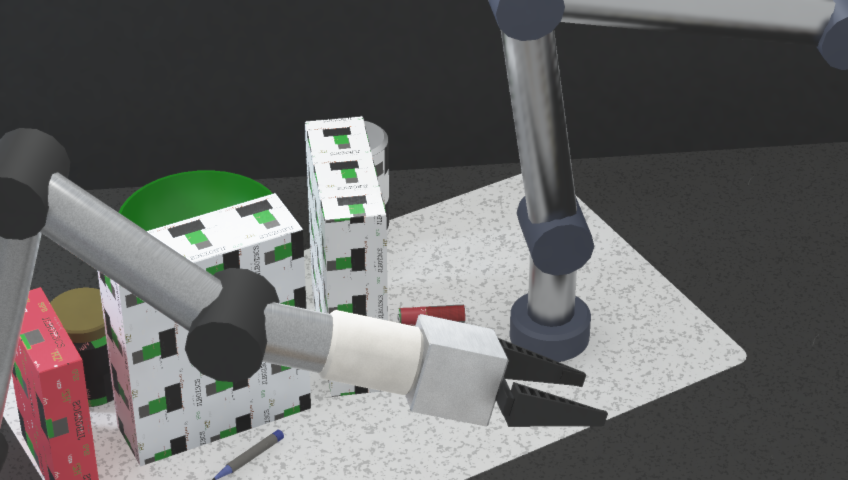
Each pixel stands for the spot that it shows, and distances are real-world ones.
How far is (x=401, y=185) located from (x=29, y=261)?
0.715 metres

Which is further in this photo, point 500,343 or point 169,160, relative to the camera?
point 169,160

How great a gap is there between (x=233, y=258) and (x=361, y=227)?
4.76 inches

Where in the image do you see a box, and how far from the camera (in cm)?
(346,225), 177.3 cm

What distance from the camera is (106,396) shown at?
1.875 meters

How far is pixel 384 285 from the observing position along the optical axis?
5.978 ft

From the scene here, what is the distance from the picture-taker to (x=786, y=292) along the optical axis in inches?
79.55

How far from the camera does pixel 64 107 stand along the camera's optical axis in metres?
2.372

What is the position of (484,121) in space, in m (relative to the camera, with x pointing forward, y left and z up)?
(2.450, -0.074, 0.145)

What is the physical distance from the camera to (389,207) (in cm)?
213.3

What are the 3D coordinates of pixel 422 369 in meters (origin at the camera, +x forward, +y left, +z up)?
(1.467, 0.001, -0.095)

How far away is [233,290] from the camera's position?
1.450 meters

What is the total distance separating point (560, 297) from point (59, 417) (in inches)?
19.26

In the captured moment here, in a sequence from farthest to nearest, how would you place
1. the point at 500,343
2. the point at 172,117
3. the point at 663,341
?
the point at 172,117
the point at 663,341
the point at 500,343

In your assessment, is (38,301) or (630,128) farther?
(630,128)

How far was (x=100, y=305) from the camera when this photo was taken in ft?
6.080

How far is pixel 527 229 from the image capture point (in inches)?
73.45

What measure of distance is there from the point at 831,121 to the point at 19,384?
3.821ft
